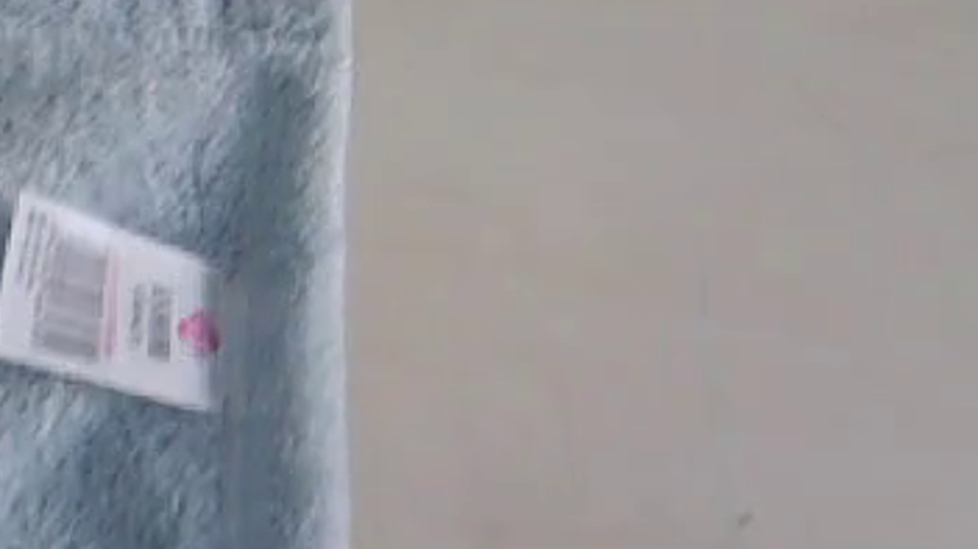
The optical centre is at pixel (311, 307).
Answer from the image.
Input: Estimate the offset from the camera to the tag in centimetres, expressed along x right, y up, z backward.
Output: (-3.4, 0.0, -23.2)
